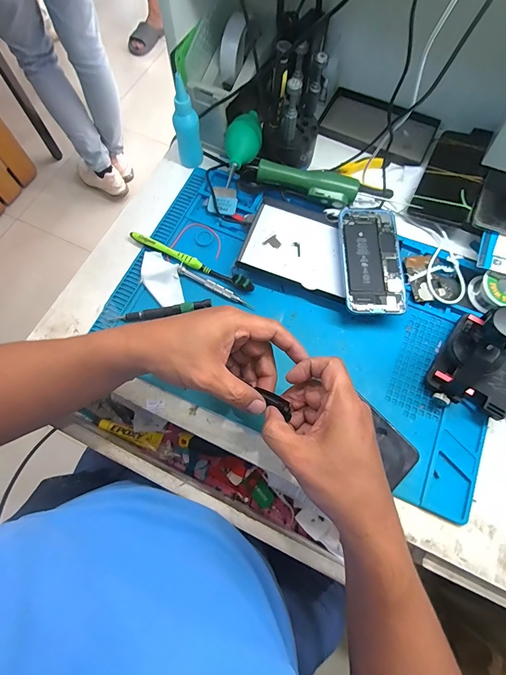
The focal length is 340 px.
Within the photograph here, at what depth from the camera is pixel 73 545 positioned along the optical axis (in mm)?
261

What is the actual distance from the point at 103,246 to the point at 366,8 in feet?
1.577

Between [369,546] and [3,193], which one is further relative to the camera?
[3,193]

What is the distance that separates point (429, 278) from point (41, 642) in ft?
1.639

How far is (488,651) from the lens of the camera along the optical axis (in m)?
0.754

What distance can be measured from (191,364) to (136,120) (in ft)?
6.567

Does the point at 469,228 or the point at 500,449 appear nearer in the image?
the point at 500,449

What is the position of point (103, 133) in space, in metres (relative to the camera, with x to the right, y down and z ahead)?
(-0.542, -0.738, 1.242)

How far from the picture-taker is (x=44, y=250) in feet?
4.522

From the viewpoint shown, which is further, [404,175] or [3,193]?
[3,193]

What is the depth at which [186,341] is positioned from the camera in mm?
294

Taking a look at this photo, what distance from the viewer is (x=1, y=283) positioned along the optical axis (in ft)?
4.396

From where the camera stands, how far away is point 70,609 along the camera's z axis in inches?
8.36

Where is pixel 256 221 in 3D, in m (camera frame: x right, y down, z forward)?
(0.005, -0.157, 0.465)

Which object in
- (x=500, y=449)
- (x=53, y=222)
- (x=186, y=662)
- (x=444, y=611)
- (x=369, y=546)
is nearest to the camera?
(x=186, y=662)

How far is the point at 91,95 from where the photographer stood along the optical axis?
115.9 centimetres

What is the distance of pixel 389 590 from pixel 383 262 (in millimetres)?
342

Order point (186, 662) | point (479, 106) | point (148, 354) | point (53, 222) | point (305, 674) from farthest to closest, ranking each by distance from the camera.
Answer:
1. point (53, 222)
2. point (479, 106)
3. point (305, 674)
4. point (148, 354)
5. point (186, 662)

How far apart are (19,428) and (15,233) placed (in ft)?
4.397

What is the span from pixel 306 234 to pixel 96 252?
0.285m

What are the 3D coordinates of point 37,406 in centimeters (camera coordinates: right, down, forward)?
(-20.6, 6.6, 32.9)

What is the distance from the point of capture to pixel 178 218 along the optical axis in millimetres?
487

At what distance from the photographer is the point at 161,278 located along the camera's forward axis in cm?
45.1
